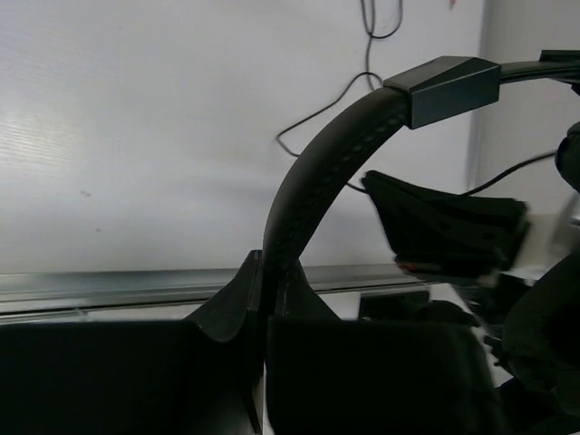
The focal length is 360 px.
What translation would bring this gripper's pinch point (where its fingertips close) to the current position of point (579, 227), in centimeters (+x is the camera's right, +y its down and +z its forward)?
(19.6, -1.2, 8.1)

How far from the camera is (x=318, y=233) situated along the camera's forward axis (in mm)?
552

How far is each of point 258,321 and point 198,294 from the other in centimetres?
37.9

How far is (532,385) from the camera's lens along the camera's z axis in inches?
6.26

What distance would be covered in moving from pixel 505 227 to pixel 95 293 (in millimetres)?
399

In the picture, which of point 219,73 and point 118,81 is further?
point 219,73

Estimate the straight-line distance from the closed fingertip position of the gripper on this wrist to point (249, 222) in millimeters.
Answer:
336

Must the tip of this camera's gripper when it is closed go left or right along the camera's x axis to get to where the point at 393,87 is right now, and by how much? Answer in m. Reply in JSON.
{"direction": "right", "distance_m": 0.036}

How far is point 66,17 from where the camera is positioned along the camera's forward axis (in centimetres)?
34.6

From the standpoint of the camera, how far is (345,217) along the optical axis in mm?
581

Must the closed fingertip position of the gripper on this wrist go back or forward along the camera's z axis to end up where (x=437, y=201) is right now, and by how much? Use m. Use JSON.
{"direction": "forward", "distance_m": 0.143}

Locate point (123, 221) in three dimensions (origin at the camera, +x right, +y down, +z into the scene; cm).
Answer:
(-18.4, 0.1, 39.3)

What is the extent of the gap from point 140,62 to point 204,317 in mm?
391

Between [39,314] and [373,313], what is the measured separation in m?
0.485

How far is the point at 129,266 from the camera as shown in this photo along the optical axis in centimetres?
40.1

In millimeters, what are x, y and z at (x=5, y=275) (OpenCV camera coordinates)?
(-274, 53, 340)

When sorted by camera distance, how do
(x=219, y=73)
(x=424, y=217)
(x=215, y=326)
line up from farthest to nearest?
(x=219, y=73) → (x=424, y=217) → (x=215, y=326)

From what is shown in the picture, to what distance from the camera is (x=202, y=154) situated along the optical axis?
436 millimetres

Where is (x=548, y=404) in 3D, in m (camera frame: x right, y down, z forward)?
(0.112, 0.080, 0.152)

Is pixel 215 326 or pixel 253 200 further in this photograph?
pixel 253 200

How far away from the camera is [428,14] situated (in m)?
0.652

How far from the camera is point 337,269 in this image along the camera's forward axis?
0.582m

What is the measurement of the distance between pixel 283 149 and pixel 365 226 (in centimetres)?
20.6

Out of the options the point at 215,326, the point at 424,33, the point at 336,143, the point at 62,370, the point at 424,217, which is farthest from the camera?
the point at 424,33

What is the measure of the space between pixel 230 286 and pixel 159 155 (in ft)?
1.135

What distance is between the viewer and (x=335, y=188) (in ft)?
0.333

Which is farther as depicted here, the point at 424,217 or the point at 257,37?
the point at 257,37
